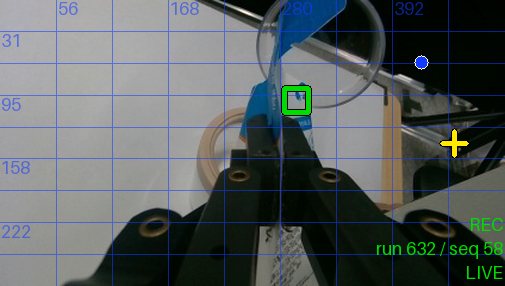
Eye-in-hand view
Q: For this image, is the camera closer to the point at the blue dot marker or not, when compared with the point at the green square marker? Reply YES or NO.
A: NO
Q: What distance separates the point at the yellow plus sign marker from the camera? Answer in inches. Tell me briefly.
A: About 53 inches.
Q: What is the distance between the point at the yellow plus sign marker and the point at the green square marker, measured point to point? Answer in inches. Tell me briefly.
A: Around 63 inches, point to point.
